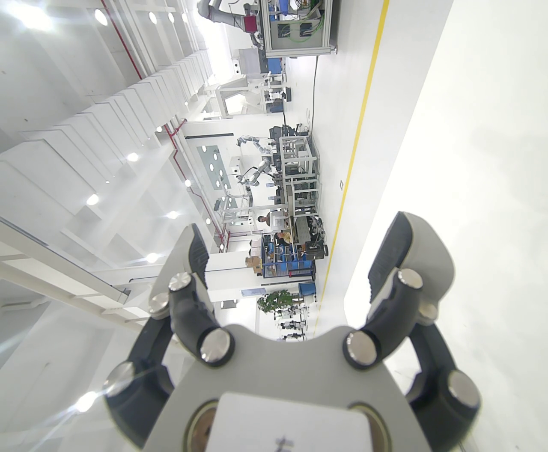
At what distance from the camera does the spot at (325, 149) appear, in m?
About 3.54 m
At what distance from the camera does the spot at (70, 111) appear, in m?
About 3.71 m
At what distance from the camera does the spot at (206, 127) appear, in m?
About 6.40 m
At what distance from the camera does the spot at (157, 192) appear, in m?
About 5.48 m
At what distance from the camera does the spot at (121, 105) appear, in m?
About 3.81 m
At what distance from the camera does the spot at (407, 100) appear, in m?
About 1.35 m
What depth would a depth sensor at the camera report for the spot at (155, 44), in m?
About 5.23 m
